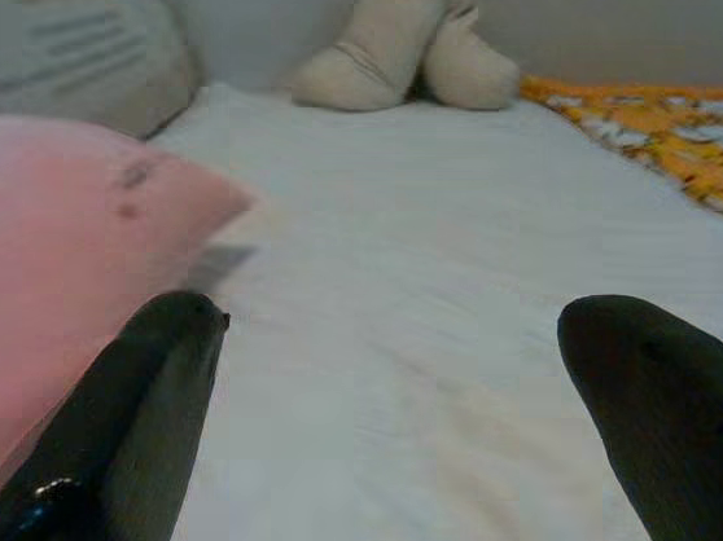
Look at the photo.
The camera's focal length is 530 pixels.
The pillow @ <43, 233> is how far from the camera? I'd estimate 303 millimetres.
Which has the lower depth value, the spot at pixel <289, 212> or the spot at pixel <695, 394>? The spot at pixel <695, 394> is nearer.
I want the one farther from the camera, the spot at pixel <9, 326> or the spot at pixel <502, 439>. Looks like the spot at pixel <502, 439>.
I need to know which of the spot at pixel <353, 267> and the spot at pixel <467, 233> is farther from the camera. My answer is the spot at pixel <467, 233>.
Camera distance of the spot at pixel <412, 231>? Its depth is about 586 millimetres.
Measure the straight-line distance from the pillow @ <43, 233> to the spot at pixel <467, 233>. Close to 418 millimetres.
